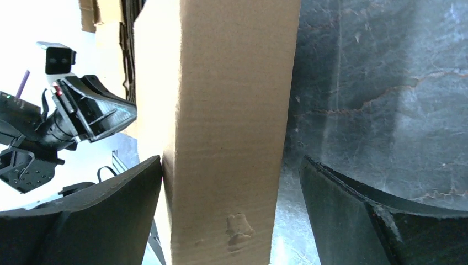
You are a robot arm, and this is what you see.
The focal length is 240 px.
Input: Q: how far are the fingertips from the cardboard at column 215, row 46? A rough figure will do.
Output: Roughly 3 inches.
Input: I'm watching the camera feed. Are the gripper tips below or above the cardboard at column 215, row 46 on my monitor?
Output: Below.
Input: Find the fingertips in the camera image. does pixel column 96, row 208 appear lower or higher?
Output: Lower.
